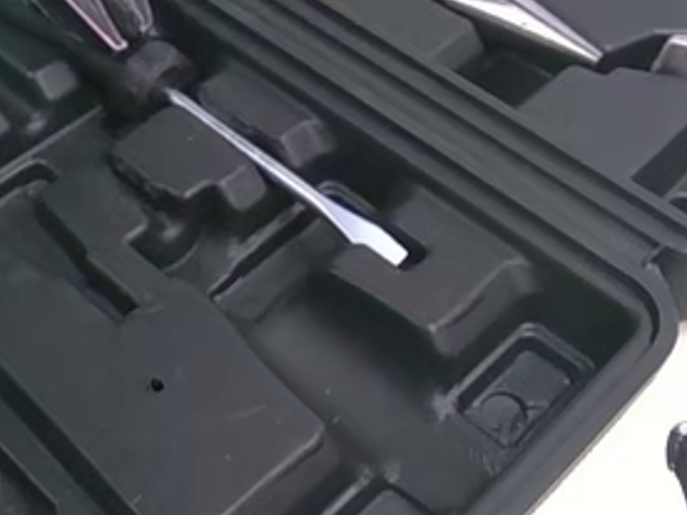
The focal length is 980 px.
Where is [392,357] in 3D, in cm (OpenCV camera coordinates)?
(1.0, 2.1, 20.1)

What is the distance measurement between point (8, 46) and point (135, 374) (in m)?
0.10

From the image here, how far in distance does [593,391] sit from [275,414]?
5.8 cm

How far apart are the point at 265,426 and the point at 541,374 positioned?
0.06 metres

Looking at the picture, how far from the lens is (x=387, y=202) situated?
0.737 ft

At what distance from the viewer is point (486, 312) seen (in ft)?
0.66

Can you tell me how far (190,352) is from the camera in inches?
7.40

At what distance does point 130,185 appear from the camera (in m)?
0.22

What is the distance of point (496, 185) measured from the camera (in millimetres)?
212

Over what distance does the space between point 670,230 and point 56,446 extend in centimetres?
12.9

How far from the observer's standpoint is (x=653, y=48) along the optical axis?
0.25 meters

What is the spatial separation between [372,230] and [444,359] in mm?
35

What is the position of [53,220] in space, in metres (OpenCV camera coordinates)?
(-0.064, -0.008, 0.212)

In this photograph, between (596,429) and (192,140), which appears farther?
(192,140)

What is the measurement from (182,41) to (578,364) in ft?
0.41

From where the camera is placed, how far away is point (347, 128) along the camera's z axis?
0.23 m

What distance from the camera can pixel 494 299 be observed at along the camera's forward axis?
0.663 ft

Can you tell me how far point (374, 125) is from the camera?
226 millimetres

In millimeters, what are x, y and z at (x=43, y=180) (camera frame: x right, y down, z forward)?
(-71, -18, 230)
